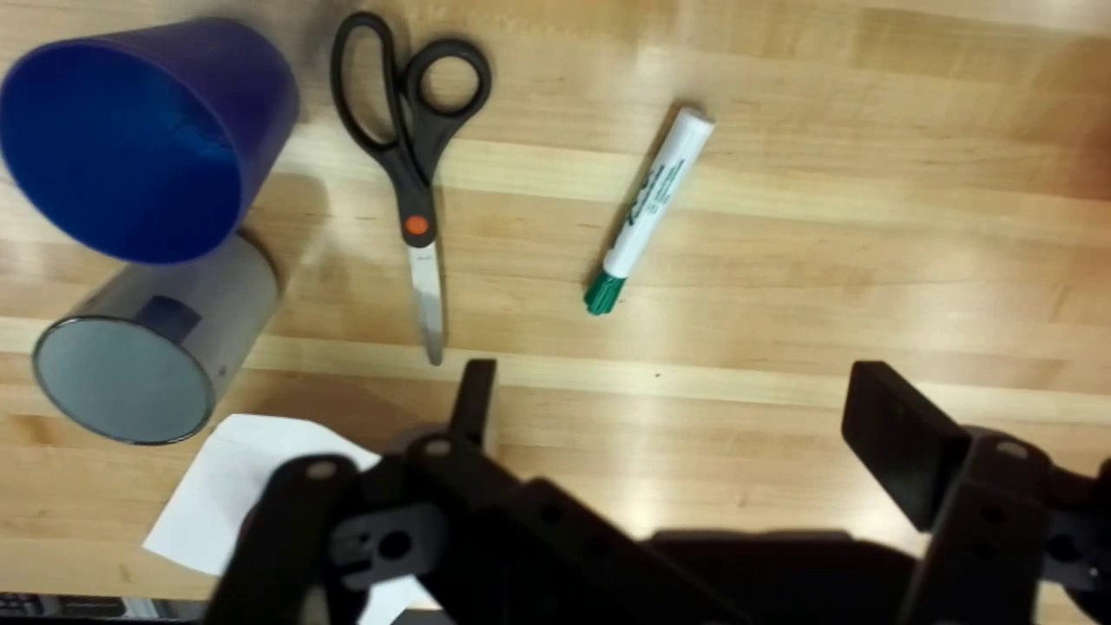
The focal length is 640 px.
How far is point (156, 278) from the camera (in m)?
0.28
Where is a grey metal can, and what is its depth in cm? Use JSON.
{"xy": [126, 378], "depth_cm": 27.7}
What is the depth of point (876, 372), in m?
0.15
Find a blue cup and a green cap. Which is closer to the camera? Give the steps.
Blue cup: at (252, 96), depth ≈ 25.1 cm
Green cap: at (604, 294), depth ≈ 35.1 cm
Compare the depths: 25.1 < 35.1
Answer: blue cup
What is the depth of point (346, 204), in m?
0.34
